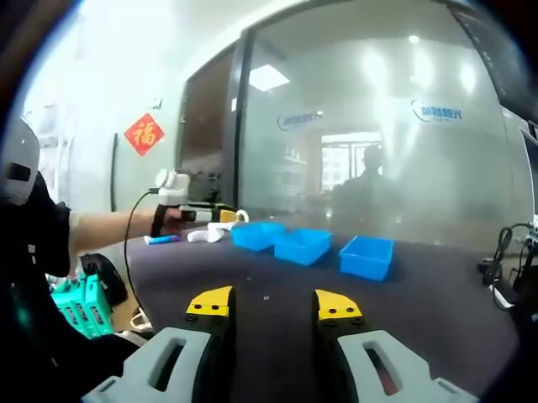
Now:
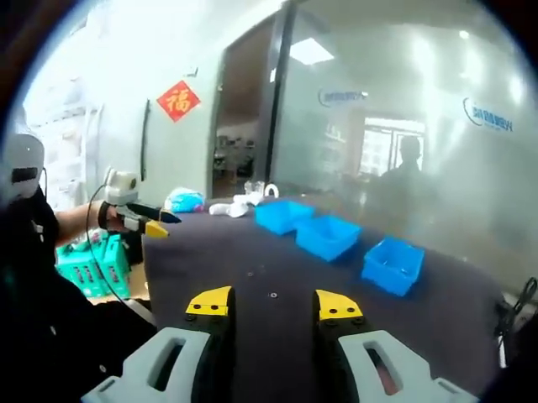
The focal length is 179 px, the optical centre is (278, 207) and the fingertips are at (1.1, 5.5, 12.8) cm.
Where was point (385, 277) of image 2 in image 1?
[362, 267]
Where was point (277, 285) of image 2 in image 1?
[268, 290]
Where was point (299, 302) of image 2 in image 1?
[294, 304]
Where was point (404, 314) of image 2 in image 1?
[386, 299]
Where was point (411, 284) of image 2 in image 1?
[387, 268]
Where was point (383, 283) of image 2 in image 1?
[361, 272]
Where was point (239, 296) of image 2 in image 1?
[239, 298]
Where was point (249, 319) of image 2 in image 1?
[247, 321]
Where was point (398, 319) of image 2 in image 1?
[381, 306]
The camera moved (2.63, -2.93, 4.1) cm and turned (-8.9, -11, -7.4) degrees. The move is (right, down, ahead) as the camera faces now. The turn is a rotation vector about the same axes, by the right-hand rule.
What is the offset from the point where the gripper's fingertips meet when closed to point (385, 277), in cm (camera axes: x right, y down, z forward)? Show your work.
In image 1: (362, 267)
Lens distortion: too large to triangulate
Depth by eye ≈ 27.9 cm
Right of the camera ≈ 20.5 cm
Down from the camera ≈ 13.4 cm
From the fingertips = (right, down, depth) − fingertips = (20.5, 13.4, 27.9) − (1.1, 5.5, 12.8) = (19.4, 7.9, 15.1) cm
Between the fingers? no
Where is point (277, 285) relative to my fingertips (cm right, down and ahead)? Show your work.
In image 1: (268, 290)
Lens distortion: small
Corrected for the turn = (268, 290) rotated by (8.9, 11, 7.4) degrees = (294, 259)
Parallax in y = 259 − 285 = -26 px
Pixels from centre = 259 − 207 = 52 px
Depth = (focal length × move down − pixels from centre × move ahead) ÷ parallax = (179 × (-2.93) − 52 × 4.1) ÷ (-26) = (-524.47 − 213.2) ÷ (-26) = -737.67 ÷ (-26) = 28.4 cm
Right of the camera ≈ -0.1 cm
Down from the camera ≈ 13.3 cm
From the fingertips = (right, down, depth) − fingertips = (-0.1, 13.3, 28.4) − (1.1, 5.5, 12.8) = (-1.2, 7.8, 15.6) cm
Between the fingers? no
